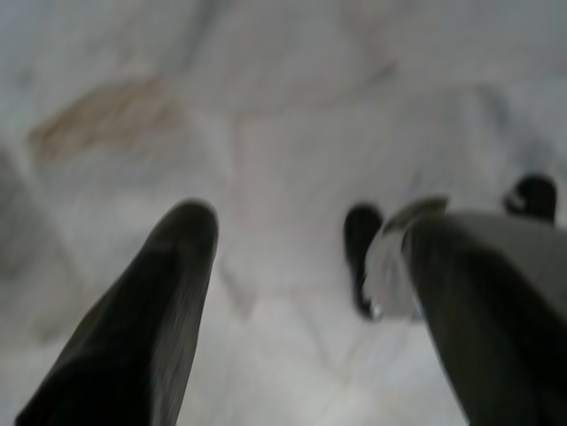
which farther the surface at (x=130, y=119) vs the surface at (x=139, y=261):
the surface at (x=130, y=119)
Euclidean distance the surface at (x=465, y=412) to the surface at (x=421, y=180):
582 mm
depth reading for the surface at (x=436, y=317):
86 mm
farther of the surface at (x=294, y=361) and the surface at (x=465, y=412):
the surface at (x=294, y=361)
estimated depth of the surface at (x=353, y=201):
623 mm
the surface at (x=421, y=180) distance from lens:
615 mm
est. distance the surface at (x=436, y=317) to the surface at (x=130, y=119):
681 mm
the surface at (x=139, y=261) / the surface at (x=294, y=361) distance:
654 mm
